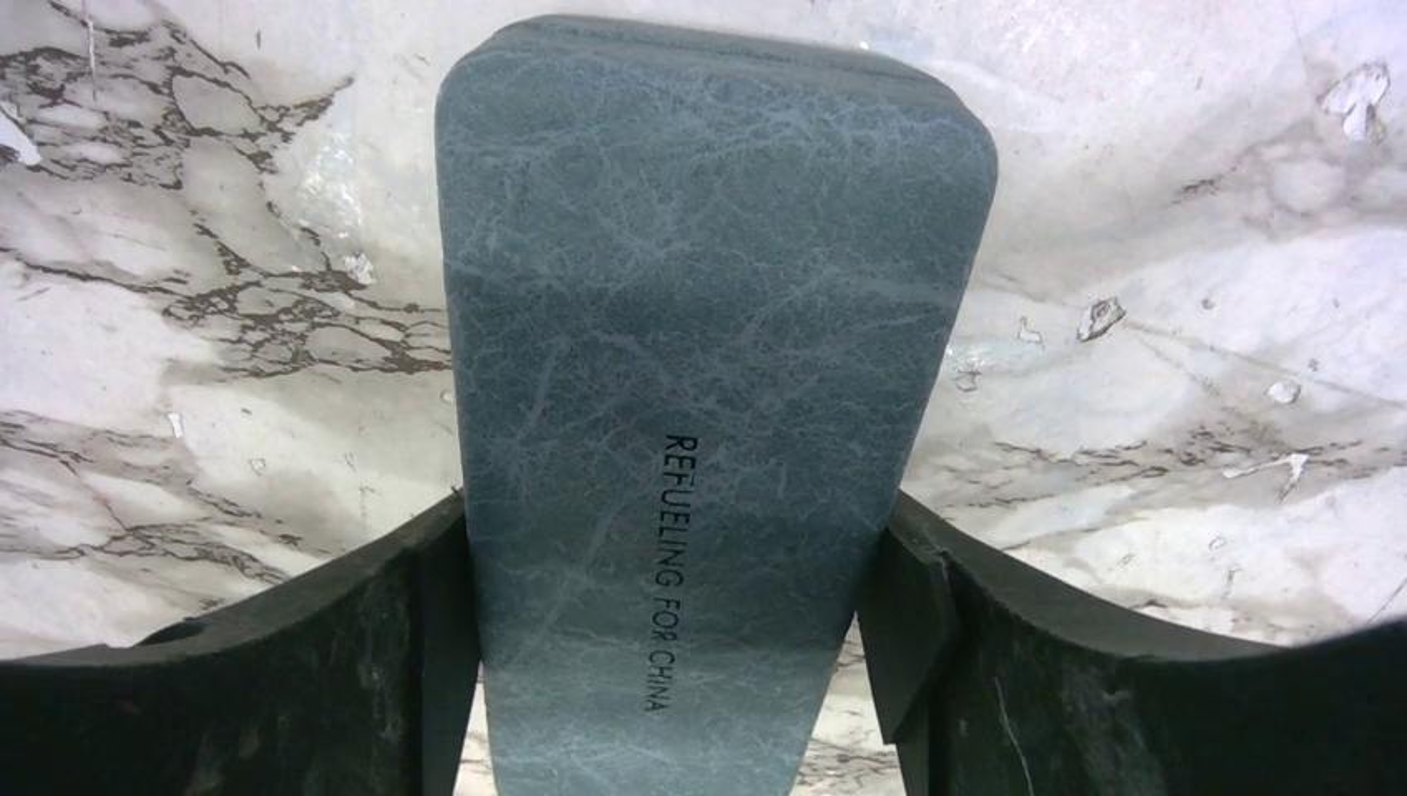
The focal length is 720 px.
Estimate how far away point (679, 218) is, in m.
0.085
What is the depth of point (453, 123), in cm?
7.9
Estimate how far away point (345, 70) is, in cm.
10.8
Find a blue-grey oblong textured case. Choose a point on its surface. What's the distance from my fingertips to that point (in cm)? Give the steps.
Where the fingertips would meet: pixel (675, 491), depth: about 14.9 cm
Blue-grey oblong textured case: pixel (715, 191), depth: about 8.3 cm
Forward = object depth - fingertip depth = 8.3 - 14.9 = -6.6 cm
Right of the fingertips: about 0.8 cm
Down from the fingertips: about -4.3 cm
Distance = sqrt(forward^2 + right^2 + down^2) = sqrt((-6.6)^2 + 0.8^2 + (-4.3)^2) = 7.9 cm
